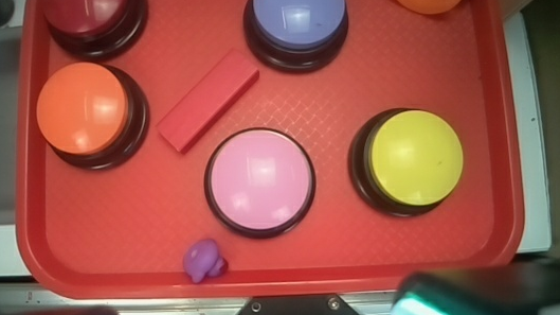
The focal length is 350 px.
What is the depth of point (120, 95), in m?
0.26
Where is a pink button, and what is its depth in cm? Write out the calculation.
Pixel: (262, 180)
Edge pixels: (259, 128), (259, 238)
Apparent size = 238 - 128 = 110 px
Real size ≈ 8.1 cm
Distance = focal length · real size / apparent size = 350 · 8.1 / 110 = 25.8 cm
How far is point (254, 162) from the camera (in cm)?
25.5
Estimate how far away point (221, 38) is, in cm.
29.4
